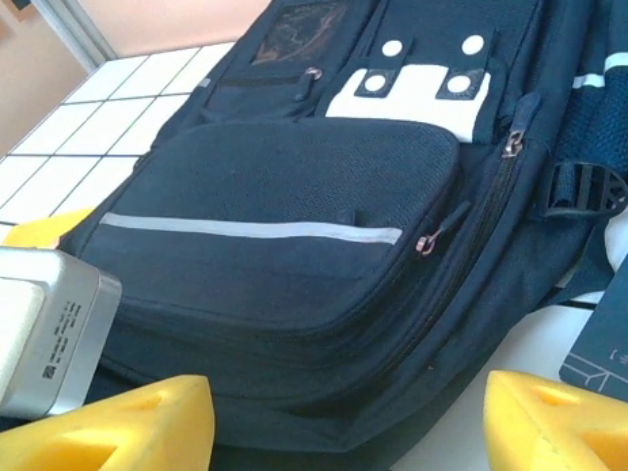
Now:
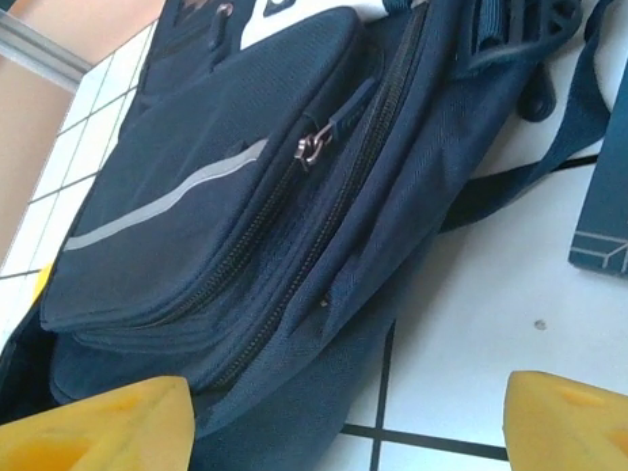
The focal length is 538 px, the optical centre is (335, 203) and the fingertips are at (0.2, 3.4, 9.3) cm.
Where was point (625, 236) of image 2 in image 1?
[606, 367]
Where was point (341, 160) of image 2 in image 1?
[445, 259]
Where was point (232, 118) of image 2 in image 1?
[340, 184]
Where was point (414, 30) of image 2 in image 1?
[504, 175]
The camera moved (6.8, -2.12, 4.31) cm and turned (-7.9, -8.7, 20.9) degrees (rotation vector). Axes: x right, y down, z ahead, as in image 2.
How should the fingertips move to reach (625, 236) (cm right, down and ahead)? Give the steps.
Same point in image 1: (606, 367)
Lens distortion: small
Corrected for the turn = (606, 367) rotated by (7.9, 8.7, -20.9) degrees = (741, 173)
Disparity in x = 741 − 625 = 116 px
Pixels from centre = 741 − 335 = 406 px
Depth = (focal length × move right − pixels from centre × move ahead) / disparity = (538 × 6.8 − 406 × 4.31) / 116 = (3658.4 − 1749.86) / 116 = 1908.54 / 116 = 16.5 cm
Right of the camera = (x − centre x) × depth / focal length = (625 − 335) × 16.5 / 538 = 8.9 cm
Down from the camera = (y − centre y) × depth / focal length = (236 − 203) × 16.5 / 538 = 1.0 cm
From the fingertips = (right, down, depth) − fingertips = (8.9, 1.0, 16.5) − (0.2, 3.4, 9.3) = (8.7, -2.4, 7.2) cm
Would closing now pinch that exact spot? no
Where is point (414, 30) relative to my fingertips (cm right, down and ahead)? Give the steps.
Same point in image 1: (504, 175)
Lens distortion: small
Corrected for the turn = (504, 175) rotated by (7.9, 8.7, -20.9) degrees = (565, 17)
Disparity in x = 565 − 414 = 151 px
Pixels from centre = 565 − 335 = 230 px
Depth = (focal length × move right − pixels from centre × move ahead) / disparity = (538 × 6.8 − 230 × 4.31) / 151 = (3658.4 − 991.3) / 151 = 2667.1 / 151 = 17.7 cm
Right of the camera = (x − centre x) × depth / focal length = (414 − 335) × 17.7 / 538 = 2.6 cm
Down from the camera = (y − centre y) × depth / focal length = (30 − 203) × 17.7 / 538 = -5.7 cm
From the fingertips = (right, down, depth) − fingertips = (2.6, -5.7, 17.7) − (0.2, 3.4, 9.3) = (2.4, -9.1, 8.4) cm
Would closing now pinch that exact spot? no
